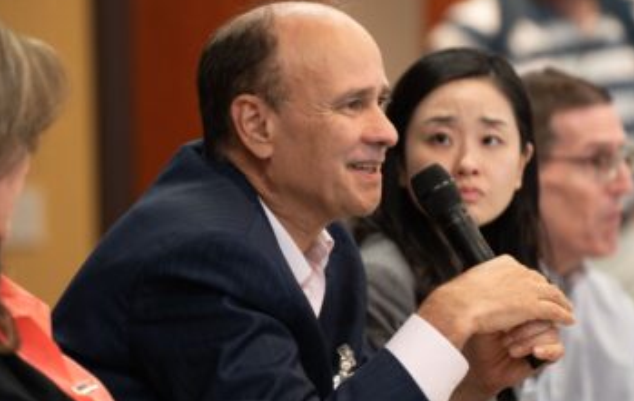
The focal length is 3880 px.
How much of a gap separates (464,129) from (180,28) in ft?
18.2

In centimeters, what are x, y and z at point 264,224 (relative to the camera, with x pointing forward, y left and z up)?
(500, 7, -3)

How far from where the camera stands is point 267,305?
15.7 ft

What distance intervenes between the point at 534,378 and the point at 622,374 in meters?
0.43

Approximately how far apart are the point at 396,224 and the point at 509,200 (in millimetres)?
217

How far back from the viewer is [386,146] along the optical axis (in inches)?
206

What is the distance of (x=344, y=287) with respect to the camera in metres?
5.37

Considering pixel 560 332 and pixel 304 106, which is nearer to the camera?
pixel 304 106

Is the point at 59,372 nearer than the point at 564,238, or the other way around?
the point at 59,372

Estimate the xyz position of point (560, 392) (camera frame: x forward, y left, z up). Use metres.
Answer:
(6.64, -0.42, -0.33)

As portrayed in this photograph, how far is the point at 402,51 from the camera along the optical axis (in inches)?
457

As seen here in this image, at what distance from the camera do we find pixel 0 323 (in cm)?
411

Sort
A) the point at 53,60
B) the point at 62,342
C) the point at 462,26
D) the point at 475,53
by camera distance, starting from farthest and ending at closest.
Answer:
the point at 462,26 → the point at 475,53 → the point at 62,342 → the point at 53,60

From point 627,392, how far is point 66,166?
4497 millimetres

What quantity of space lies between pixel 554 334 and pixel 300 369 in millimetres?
464

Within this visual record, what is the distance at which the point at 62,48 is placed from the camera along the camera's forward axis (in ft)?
36.0

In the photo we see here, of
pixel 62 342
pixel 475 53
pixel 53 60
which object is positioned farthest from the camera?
pixel 475 53

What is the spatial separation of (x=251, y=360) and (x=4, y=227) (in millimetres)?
599

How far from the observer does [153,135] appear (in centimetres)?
1158

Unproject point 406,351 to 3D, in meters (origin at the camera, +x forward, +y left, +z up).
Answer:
(4.78, -0.11, -0.19)

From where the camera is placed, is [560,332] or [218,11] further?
[218,11]

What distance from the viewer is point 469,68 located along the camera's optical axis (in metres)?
6.22

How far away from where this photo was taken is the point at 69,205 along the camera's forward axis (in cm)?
1096
